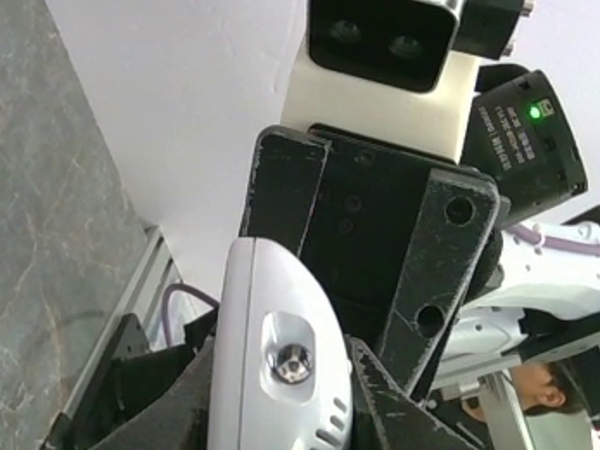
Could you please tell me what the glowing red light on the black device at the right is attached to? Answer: The glowing light is actually green, and it is on a rounded black device with printed text.
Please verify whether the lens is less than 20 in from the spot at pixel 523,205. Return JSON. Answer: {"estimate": true}
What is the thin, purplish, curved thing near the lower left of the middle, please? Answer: A cable
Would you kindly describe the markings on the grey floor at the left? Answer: The grey floor has a marbled look with thin, pale brownish veins running through it.
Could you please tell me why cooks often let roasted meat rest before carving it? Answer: Resting helps the meat hold on to its juices when it is cut.
